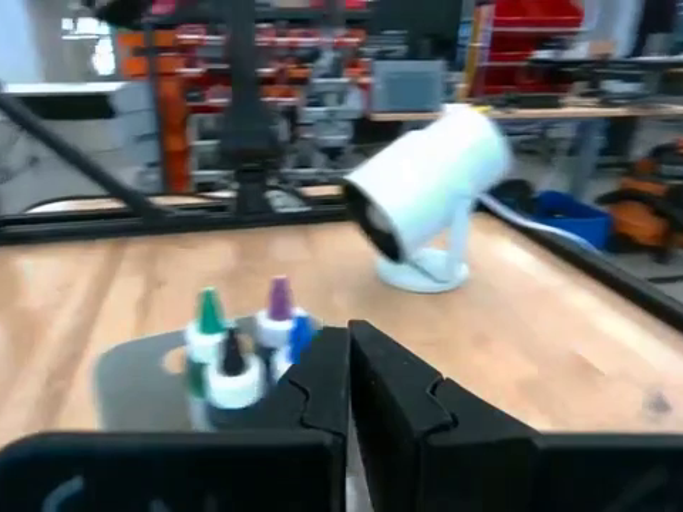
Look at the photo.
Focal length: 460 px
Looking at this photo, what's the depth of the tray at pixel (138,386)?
0.26 metres
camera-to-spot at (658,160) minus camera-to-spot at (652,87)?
-0.90 metres
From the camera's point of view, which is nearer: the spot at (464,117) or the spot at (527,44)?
the spot at (464,117)
